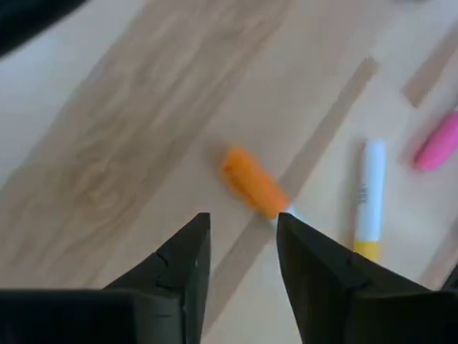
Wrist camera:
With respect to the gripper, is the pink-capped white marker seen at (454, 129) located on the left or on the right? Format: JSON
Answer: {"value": "right"}
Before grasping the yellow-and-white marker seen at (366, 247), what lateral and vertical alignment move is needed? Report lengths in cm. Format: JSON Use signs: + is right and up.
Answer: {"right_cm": 6.5, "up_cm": -3.2}
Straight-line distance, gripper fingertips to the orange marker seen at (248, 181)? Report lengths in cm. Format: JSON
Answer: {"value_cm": 2.7}
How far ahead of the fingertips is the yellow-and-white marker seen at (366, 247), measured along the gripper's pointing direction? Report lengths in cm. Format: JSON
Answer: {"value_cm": 3.8}
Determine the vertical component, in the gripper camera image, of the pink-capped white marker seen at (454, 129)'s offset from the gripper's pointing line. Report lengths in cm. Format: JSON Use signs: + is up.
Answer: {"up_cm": 2.3}
